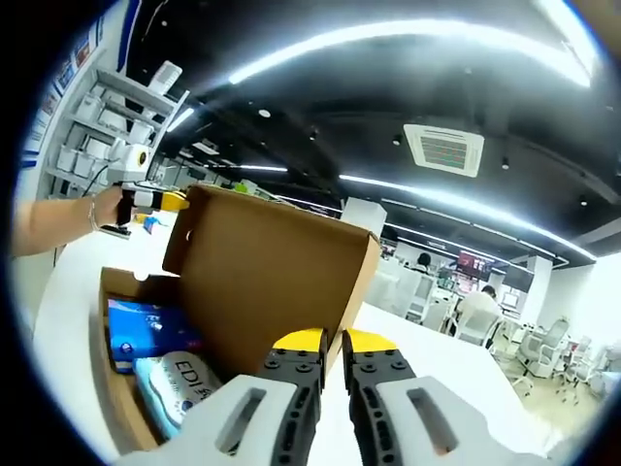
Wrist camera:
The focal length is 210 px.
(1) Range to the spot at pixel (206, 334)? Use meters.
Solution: 0.21 m.
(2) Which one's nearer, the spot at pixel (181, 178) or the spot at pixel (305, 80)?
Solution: The spot at pixel (305, 80).
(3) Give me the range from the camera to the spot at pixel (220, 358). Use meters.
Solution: 0.19 m.
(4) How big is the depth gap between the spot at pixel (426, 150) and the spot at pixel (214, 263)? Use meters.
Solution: 2.03 m.
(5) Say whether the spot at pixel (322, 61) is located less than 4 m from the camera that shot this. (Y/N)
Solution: Y.
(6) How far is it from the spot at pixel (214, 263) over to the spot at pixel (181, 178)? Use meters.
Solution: 6.06 m.
